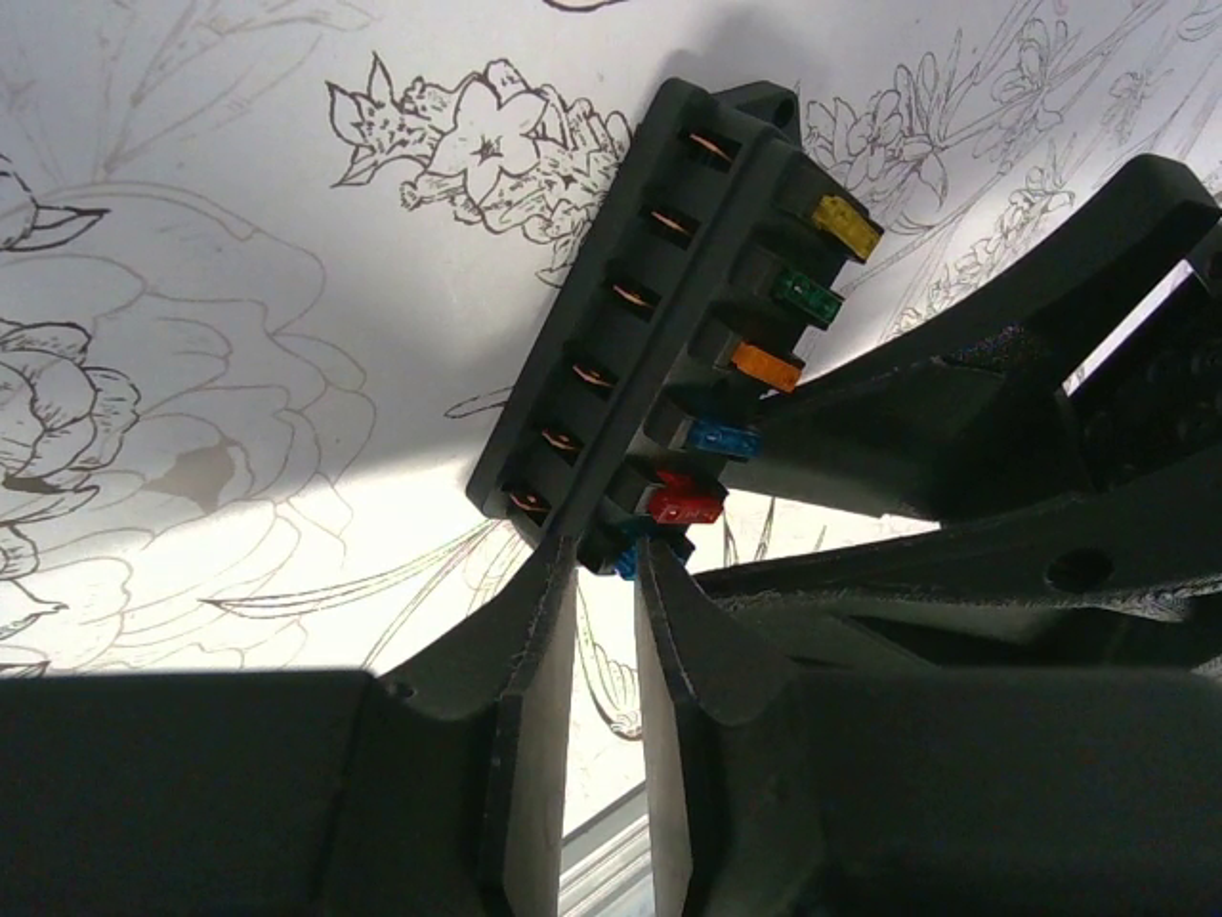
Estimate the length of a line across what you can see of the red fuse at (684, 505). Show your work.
Real size ≈ 1.0 cm
Edge pixels: (680, 524), (692, 477)
Apparent size = √((692 - 680)² + (524 - 477)²) = 49 px
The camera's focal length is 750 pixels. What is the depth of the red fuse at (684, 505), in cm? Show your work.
Depth = focal length × real size / apparent size = 750 × 1.0 / 49 = 15.3 cm
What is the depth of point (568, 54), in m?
0.123
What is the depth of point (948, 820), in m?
0.030
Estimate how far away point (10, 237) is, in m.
0.091
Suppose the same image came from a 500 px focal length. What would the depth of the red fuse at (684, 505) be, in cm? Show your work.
Depth = focal length × real size / apparent size = 500 × 1.0 / 49 = 10.2 cm
